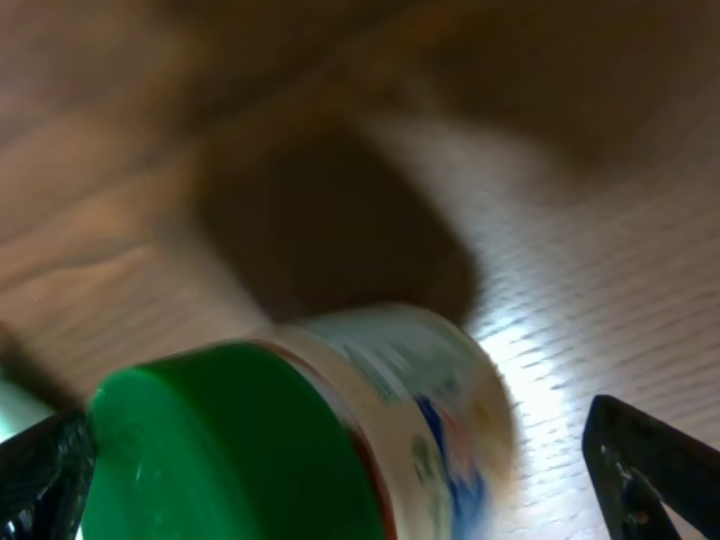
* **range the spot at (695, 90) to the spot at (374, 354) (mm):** 98
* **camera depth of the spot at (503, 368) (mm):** 155
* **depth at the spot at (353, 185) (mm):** 137
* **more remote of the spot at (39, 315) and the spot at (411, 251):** spot at (39, 315)
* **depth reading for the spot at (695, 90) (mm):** 119
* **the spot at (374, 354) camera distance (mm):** 109
